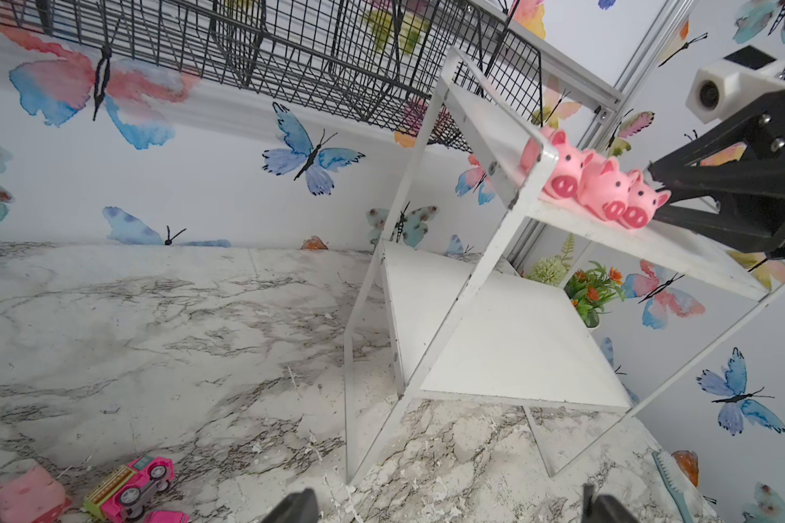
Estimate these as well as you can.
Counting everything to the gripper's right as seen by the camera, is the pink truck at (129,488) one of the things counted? no
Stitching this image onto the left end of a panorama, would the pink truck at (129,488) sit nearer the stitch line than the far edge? no
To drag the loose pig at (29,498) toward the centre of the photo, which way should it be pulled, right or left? right
